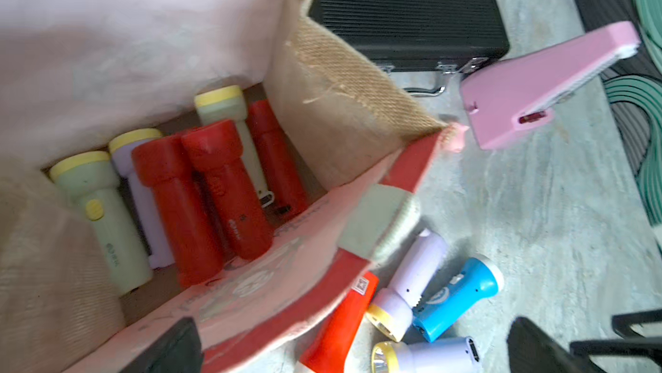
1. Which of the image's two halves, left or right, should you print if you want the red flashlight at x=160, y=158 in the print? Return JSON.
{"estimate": "left"}
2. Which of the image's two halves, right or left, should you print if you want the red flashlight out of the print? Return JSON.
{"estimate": "right"}
